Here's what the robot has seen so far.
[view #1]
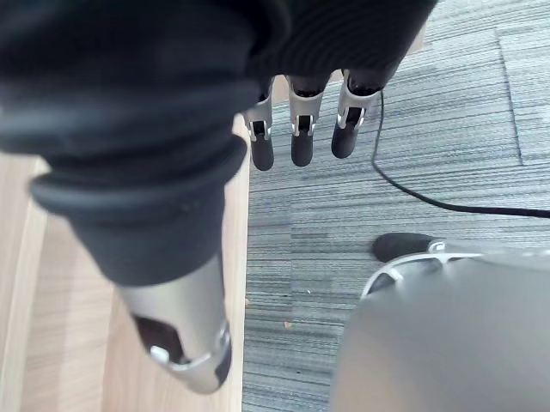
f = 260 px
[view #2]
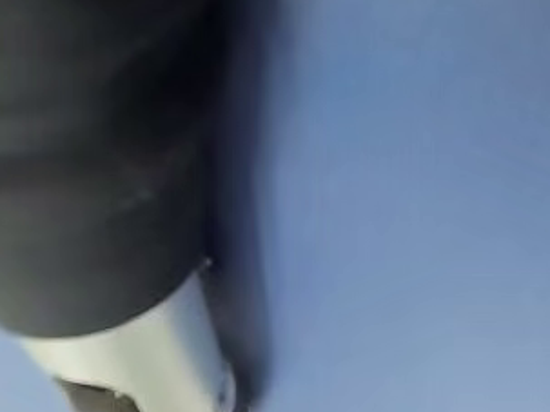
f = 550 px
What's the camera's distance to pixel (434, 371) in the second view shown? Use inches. 3.9 in.
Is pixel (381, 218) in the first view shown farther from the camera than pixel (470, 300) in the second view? Yep.
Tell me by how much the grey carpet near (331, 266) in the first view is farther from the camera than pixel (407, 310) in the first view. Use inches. 15.1 in.
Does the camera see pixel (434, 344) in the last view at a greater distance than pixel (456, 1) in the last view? Yep.
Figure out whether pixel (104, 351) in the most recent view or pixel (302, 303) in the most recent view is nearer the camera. Pixel (104, 351) in the most recent view.
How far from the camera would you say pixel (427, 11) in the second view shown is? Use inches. 2.7 in.
